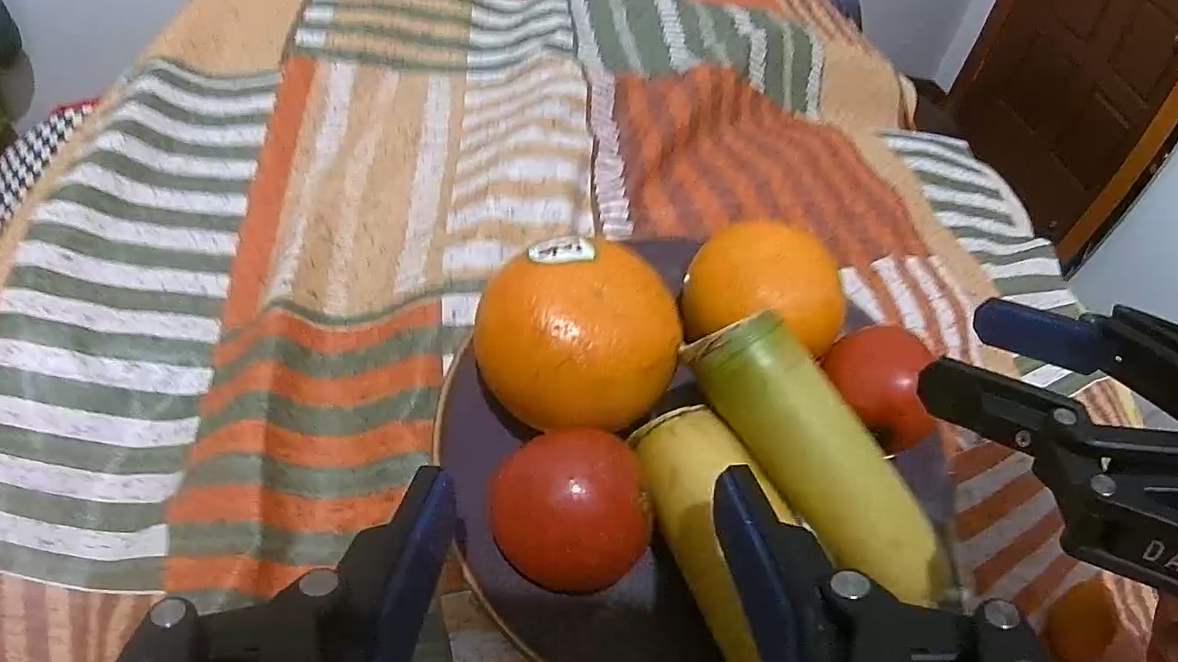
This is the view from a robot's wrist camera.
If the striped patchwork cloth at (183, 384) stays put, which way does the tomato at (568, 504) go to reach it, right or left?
Left.
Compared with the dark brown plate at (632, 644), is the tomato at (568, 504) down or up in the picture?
Up.
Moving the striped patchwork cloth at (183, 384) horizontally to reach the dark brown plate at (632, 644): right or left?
Right.
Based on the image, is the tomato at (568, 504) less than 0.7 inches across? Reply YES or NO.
NO.
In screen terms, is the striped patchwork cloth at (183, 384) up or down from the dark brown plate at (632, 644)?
Up.
